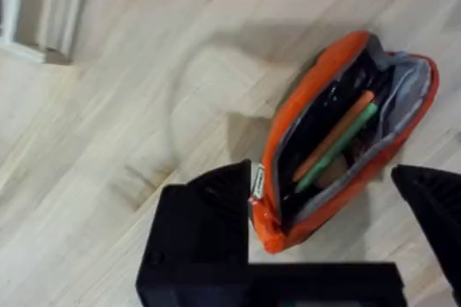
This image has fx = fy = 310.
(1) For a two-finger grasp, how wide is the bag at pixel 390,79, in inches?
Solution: about 3.8 in
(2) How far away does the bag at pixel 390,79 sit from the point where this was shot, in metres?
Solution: about 0.298 m
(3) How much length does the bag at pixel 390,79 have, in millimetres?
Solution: about 220 mm
